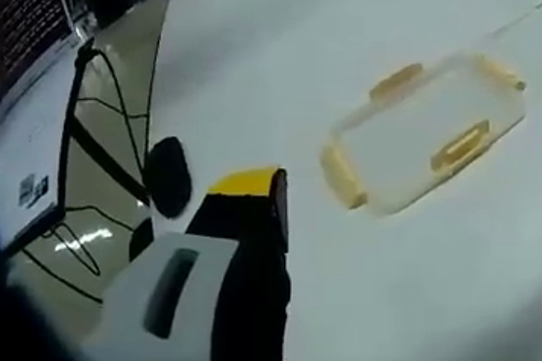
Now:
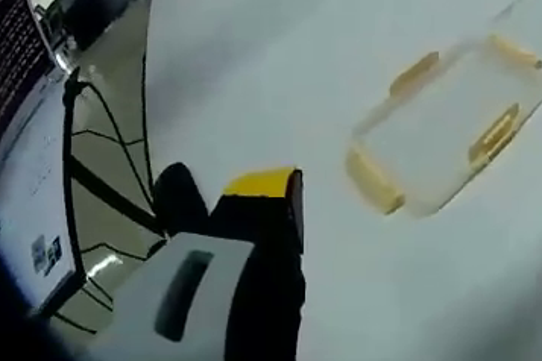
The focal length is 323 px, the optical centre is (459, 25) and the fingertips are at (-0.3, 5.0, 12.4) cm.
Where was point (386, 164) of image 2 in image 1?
[355, 162]
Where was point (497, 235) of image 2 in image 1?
[458, 246]
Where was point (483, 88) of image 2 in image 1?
[462, 103]
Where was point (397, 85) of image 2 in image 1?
[377, 90]
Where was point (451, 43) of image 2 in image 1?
[440, 56]
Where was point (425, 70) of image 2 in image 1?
[407, 80]
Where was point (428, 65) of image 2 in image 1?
[410, 76]
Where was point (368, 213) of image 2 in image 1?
[334, 206]
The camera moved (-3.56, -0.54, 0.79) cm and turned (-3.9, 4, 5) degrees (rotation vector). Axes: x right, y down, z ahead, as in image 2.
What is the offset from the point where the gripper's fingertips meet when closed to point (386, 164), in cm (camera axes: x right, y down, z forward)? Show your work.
Same point in image 1: (355, 162)
Lens distortion: large, but it mostly cancels out here
Corrected for the turn = (355, 162) rotated by (3.9, -4, -5) degrees = (344, 149)
Parallax in x = 344 − 386 = -42 px
Pixels from centre = 344 − 459 = -115 px
Depth = (focal length × move right − pixels from centre × move ahead) / parallax = (323 × (-3.56) − (-115) × 0.79) / (-42) = (-1149.88 − (-90.85)) / (-42) = -1059.03 / (-42) = 25.2 cm
Right of the camera ≈ -6.2 cm
Down from the camera ≈ 11.9 cm
From the fingertips = (right, down, depth) − fingertips = (-6.2, 11.9, 25.2) − (-0.3, 5.0, 12.4) = (-5.9, 6.9, 12.8) cm
Between the fingers? no
